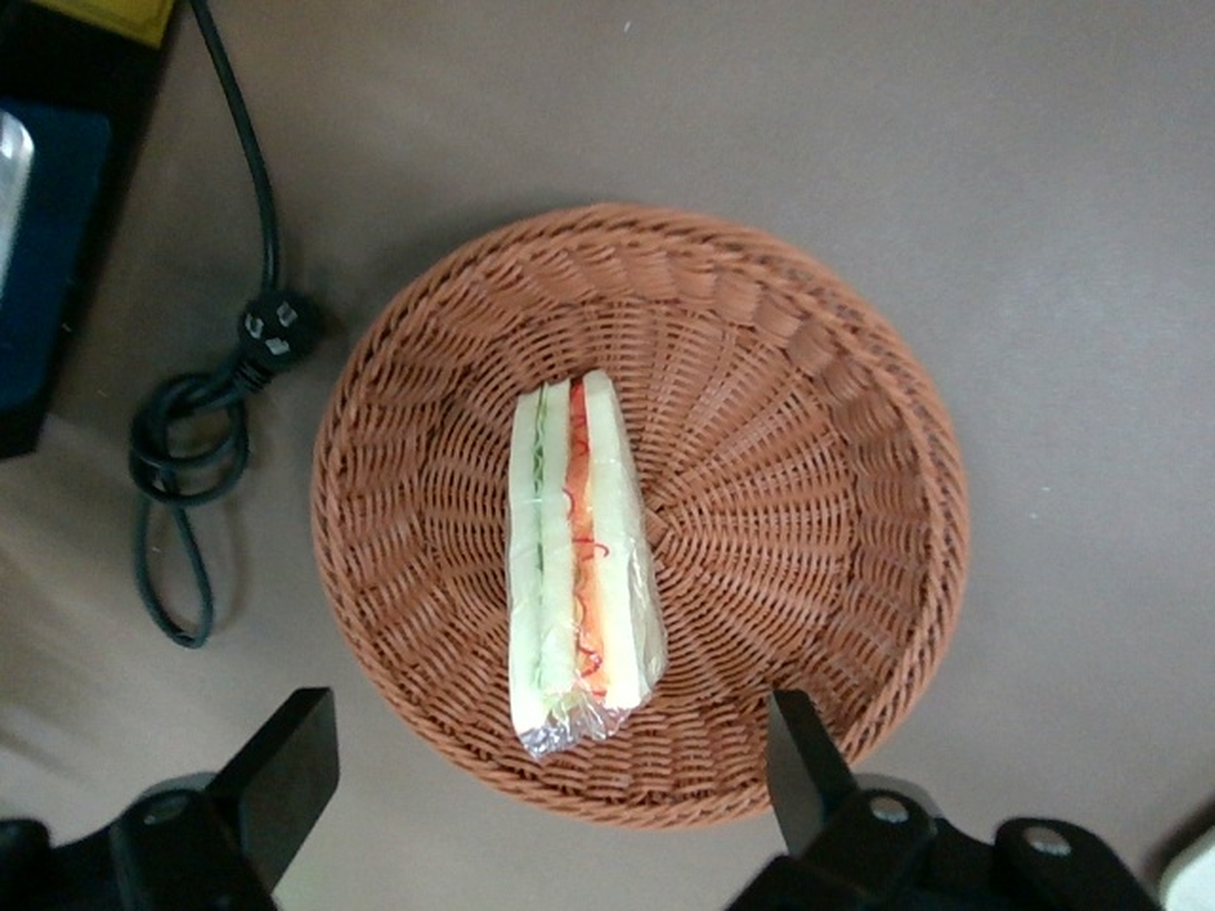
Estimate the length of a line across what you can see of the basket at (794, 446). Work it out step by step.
Physical size ≈ 28.9 cm
Opposite edges: (360, 662), (917, 366)
Size in the image = √((917 − 360)² + (662 − 366)²) = 631 px
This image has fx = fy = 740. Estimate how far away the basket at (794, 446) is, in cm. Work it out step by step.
Distance = focal length × physical size / size in the image = 740 × 28.9 / 631 = 33.9 cm
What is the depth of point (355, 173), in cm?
35.1
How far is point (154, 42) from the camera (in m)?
0.332
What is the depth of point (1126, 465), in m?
0.337
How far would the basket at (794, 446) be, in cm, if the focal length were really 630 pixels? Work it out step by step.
Distance = focal length × physical size / size in the image = 630 × 28.9 / 631 = 28.9 cm
